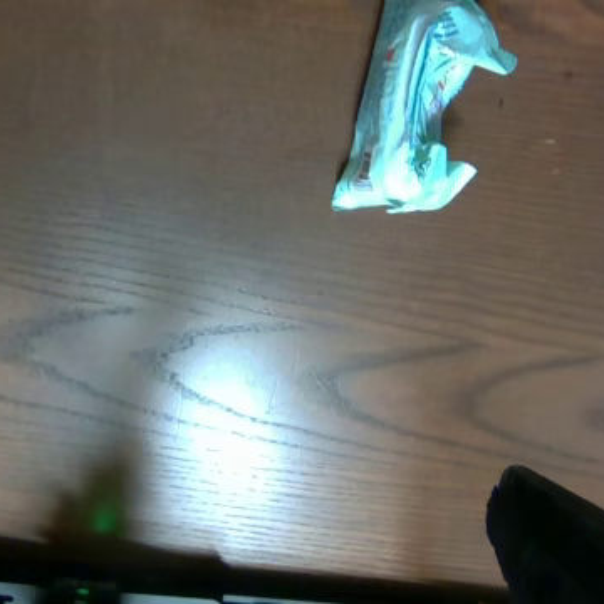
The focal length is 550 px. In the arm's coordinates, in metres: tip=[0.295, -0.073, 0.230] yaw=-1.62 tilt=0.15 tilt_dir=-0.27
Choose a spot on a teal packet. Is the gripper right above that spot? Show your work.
Teal packet: at (437, 41)
Where the gripper would land: (213, 236)
Gap right in the image ≈ 0.101 m
Gap up in the image ≈ 0.101 m
Image right, in the arm's axes = (cos(yaw), sin(yaw)) = (cos(-1.62), sin(-1.62)) = (-0.049, -0.999)
Image up, in the arm's axes = (-sin(yaw), cos(yaw)) = (0.999, -0.049)
Move = gap right × image right + gap up × image up = 0.101 × (-0.049, -0.999) + 0.101 × (0.999, -0.049) = (0.096, -0.106) m
Goal = tip + move = (0.295, -0.073) + (0.096, -0.106) = (0.391, -0.179) m
Distance to move = √(0.096² + (-0.106)²) = 0.143 m
Lined up (within 0.02 m)? 0.143 ≥ 0.02, so no
